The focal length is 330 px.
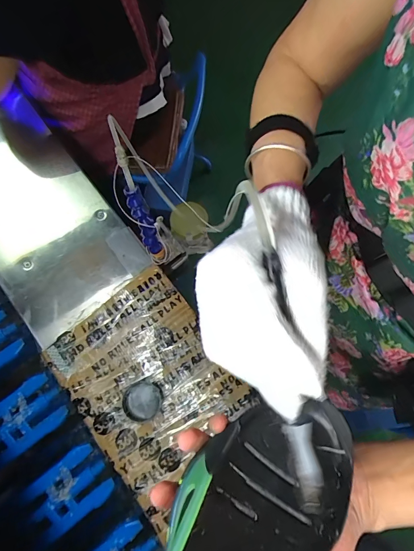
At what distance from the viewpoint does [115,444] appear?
1.685 feet

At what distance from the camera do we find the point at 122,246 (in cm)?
59.7

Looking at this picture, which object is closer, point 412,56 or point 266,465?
point 412,56

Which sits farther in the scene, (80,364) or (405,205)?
(80,364)

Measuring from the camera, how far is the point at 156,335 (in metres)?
0.56

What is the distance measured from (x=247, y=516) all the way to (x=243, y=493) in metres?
0.01

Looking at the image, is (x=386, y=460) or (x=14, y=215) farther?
(x=14, y=215)

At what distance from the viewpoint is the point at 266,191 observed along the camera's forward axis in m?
0.26

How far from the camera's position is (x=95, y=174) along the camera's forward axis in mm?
896

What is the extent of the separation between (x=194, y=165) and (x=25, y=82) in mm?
740

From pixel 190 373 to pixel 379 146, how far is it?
1.449ft

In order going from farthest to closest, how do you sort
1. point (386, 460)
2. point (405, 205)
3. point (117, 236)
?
1. point (117, 236)
2. point (386, 460)
3. point (405, 205)

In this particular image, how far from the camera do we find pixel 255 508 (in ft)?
0.71

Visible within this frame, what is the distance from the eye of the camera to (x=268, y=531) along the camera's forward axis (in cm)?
21.0

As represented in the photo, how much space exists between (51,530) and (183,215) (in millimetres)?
556

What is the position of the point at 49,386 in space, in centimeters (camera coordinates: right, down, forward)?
(-27.0, 19.0, 56.5)

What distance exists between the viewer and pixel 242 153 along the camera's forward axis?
1491 millimetres

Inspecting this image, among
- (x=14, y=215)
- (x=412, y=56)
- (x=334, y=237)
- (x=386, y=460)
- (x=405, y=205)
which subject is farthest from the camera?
(x=14, y=215)

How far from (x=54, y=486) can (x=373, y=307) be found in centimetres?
55.0

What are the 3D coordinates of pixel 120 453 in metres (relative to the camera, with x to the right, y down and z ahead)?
(-0.133, 0.275, 0.511)

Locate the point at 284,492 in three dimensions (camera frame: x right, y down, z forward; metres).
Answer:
(0.053, 0.148, 0.225)

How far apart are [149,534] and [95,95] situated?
0.85 metres

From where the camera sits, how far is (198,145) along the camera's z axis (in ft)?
4.37
